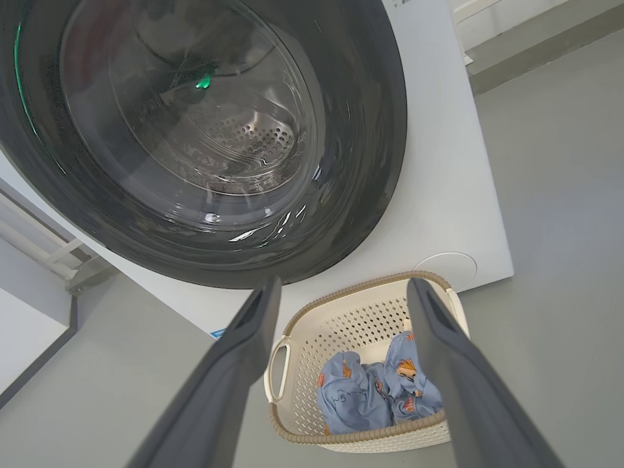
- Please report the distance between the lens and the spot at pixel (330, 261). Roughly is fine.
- Around 44 centimetres.
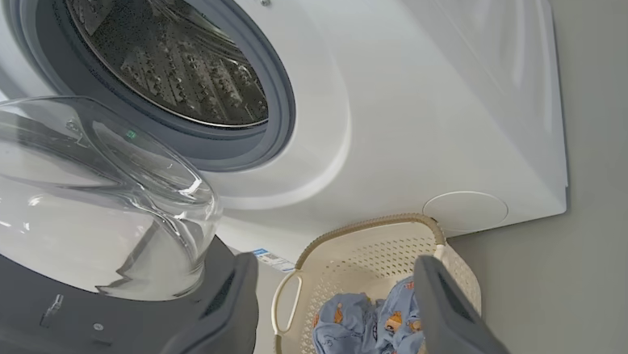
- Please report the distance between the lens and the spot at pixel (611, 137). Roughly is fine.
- Around 50 centimetres.
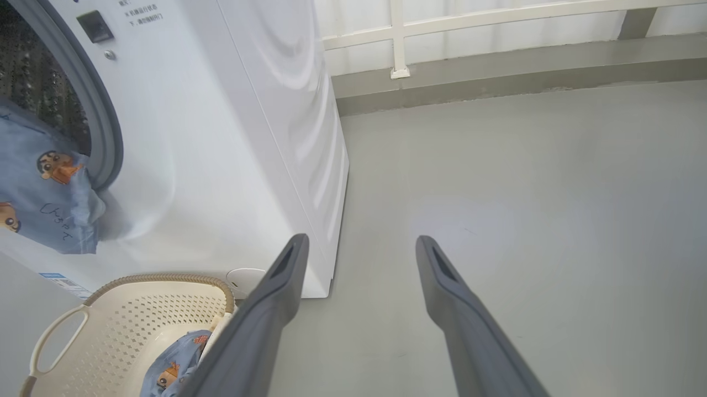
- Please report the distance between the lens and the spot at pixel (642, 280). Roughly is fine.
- Around 41 centimetres.
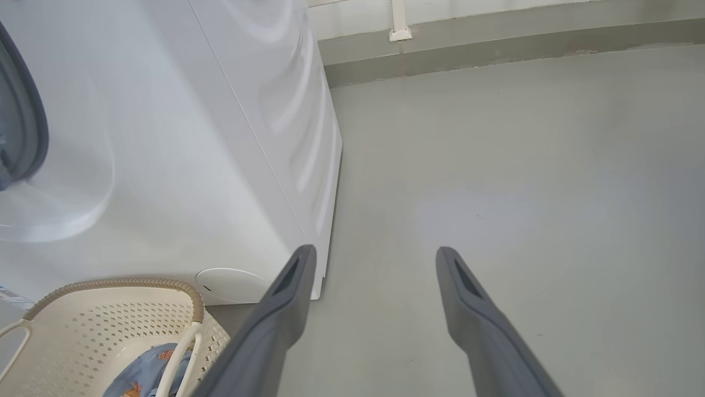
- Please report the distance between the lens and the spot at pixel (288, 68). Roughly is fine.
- Around 41 centimetres.
